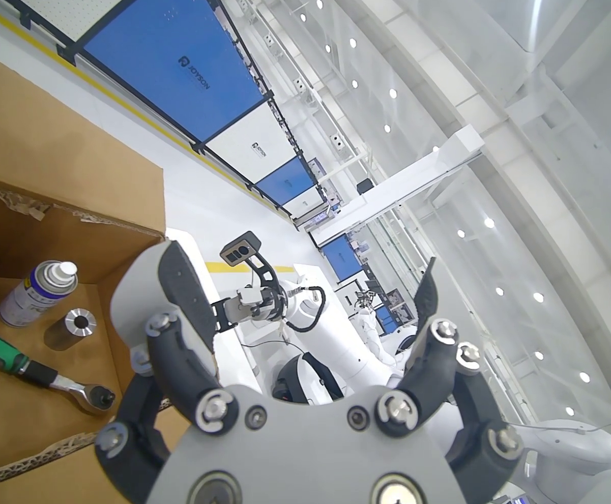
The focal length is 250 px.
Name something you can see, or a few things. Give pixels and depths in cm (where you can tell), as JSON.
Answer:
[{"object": "cylinder", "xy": [73, 328], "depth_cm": 29.0}, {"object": "can", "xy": [40, 294], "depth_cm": 24.6}, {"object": "ratchet", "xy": [42, 372]}]

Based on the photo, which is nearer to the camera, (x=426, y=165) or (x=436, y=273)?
(x=436, y=273)

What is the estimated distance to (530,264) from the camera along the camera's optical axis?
16.645 ft

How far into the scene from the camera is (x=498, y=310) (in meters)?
6.135

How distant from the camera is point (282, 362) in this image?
7.131 ft

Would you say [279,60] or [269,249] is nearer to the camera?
[269,249]

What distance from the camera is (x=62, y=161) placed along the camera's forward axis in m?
0.249

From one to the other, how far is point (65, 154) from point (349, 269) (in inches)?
281.01

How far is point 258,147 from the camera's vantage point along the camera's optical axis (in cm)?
359.2

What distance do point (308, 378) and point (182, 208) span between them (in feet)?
5.676

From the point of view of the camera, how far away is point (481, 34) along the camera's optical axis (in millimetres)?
3946

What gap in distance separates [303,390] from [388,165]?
6489 mm

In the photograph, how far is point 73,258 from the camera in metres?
0.320

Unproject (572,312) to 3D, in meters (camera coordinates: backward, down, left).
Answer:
(-4.584, 1.276, -5.544)

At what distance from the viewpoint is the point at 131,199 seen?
32.8cm

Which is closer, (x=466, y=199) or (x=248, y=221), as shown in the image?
(x=248, y=221)

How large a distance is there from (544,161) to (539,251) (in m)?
1.841

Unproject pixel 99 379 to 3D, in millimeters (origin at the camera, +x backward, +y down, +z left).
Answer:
(-331, 181, 291)
